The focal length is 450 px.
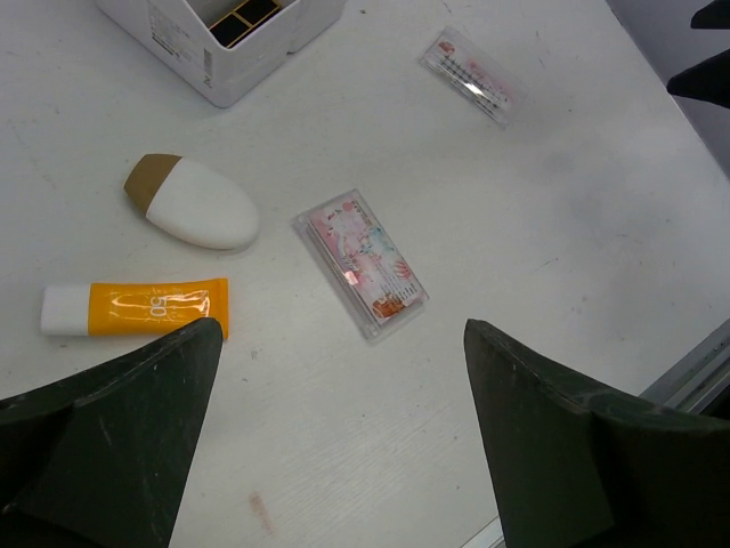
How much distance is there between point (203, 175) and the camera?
0.345 meters

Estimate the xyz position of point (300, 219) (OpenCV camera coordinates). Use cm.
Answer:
(-4.7, -4.9, 37.9)

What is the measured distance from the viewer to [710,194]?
22.34 inches

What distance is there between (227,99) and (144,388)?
33.4 centimetres

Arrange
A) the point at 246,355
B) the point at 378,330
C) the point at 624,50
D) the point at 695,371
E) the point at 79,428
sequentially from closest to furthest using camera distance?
1. the point at 79,428
2. the point at 246,355
3. the point at 378,330
4. the point at 695,371
5. the point at 624,50

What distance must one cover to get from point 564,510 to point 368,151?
0.381 metres

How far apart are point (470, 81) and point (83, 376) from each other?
49.8cm

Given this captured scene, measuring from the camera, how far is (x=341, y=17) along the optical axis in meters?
0.460

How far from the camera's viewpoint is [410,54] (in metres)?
0.476

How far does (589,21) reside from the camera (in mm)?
597

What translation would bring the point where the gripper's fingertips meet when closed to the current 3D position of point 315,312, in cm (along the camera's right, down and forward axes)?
(-2.7, 1.0, 21.0)

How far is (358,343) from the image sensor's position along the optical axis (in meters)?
0.363

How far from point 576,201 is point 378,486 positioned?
0.364 metres

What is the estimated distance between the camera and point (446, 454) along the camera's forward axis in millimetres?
359

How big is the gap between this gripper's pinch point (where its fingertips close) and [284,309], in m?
0.209

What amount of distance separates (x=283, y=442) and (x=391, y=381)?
0.318 ft

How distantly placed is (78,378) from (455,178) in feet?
1.320

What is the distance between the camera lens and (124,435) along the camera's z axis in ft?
0.300

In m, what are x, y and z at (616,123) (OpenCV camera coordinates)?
(0.323, -0.192, 0.551)

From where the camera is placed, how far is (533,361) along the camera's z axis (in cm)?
10.3

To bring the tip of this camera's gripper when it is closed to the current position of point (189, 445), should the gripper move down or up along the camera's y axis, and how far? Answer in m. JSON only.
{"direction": "down", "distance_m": 0.030}

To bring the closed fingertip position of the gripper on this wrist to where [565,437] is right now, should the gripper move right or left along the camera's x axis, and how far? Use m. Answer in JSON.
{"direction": "right", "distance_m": 0.041}

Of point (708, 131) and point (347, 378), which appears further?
point (708, 131)

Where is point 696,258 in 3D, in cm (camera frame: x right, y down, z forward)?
(40.2, -2.3, 52.3)

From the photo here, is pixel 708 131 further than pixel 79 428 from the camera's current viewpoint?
Yes

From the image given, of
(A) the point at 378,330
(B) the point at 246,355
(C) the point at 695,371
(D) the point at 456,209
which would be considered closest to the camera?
(B) the point at 246,355
